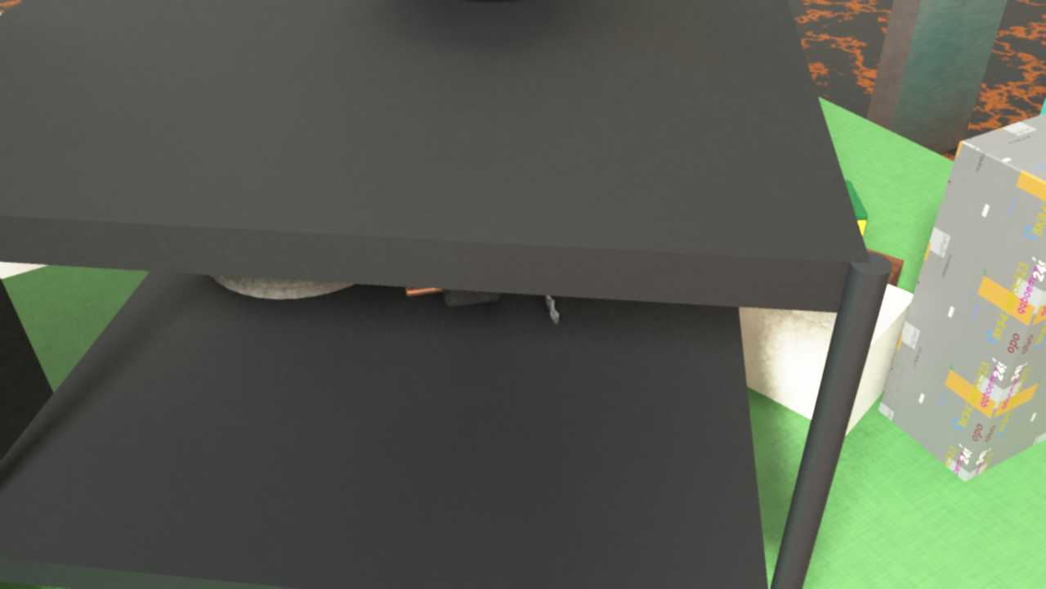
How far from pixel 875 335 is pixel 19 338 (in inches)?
19.41

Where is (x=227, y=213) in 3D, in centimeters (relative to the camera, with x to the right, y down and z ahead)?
(-7.2, -2.0, 21.8)

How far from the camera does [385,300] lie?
0.427 m

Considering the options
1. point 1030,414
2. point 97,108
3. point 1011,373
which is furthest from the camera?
point 1030,414

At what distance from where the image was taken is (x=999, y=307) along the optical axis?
0.475 m

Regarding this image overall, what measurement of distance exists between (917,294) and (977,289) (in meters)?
0.043

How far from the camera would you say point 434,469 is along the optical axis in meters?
0.341

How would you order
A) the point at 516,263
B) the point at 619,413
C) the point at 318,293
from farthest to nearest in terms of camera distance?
1. the point at 318,293
2. the point at 619,413
3. the point at 516,263

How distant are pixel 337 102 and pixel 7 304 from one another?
32.9 centimetres

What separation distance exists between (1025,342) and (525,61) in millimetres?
335

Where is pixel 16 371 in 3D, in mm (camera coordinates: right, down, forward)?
(-286, 44, 504)

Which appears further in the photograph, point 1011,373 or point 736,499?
point 1011,373

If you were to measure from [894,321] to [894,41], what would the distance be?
1.637 metres

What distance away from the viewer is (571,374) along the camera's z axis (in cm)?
38.3

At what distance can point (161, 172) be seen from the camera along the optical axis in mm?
235

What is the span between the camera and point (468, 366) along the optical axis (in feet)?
1.275

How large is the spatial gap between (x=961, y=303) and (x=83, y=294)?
2.049 feet

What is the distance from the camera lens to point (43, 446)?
0.355 metres

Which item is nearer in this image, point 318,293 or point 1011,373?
point 318,293

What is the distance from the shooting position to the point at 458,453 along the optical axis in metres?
0.348

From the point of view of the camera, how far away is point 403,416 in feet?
1.196

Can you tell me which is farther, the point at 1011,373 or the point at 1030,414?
the point at 1030,414

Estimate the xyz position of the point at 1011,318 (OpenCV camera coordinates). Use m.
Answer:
(0.257, 0.013, 0.470)
